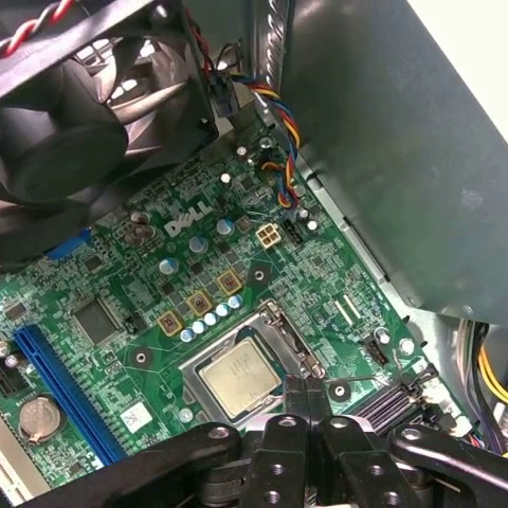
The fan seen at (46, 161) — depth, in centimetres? Close to 11.3 cm.
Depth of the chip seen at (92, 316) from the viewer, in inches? Looks like 8.5 in.
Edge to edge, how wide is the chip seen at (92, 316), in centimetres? Around 1.6 cm, I'd say.
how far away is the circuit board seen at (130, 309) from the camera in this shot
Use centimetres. Roughly 22.0 cm from the viewpoint.
